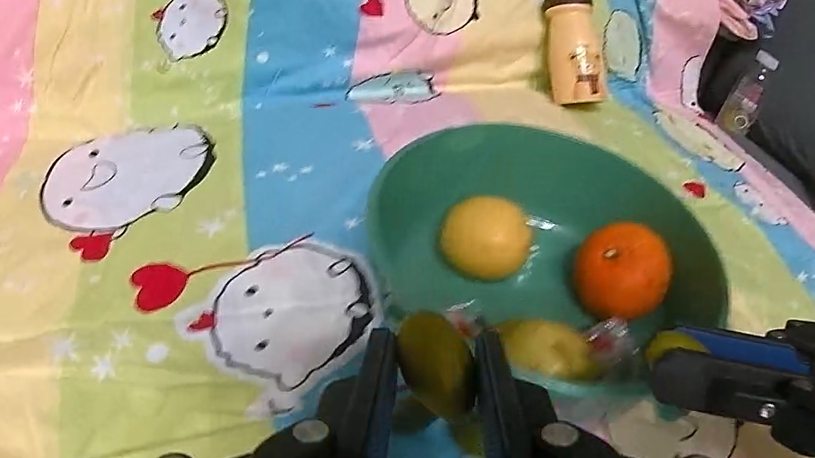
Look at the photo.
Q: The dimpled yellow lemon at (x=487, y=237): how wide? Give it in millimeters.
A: 59 mm.
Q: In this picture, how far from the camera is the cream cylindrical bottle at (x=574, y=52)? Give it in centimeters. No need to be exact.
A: 50 cm.
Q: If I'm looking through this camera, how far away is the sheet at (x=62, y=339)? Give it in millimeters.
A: 203 mm.
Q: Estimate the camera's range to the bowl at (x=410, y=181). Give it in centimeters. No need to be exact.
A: 27 cm.
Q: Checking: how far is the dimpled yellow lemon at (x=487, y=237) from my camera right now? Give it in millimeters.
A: 277 mm.
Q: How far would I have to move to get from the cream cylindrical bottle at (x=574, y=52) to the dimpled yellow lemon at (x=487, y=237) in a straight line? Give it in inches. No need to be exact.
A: 13 in.
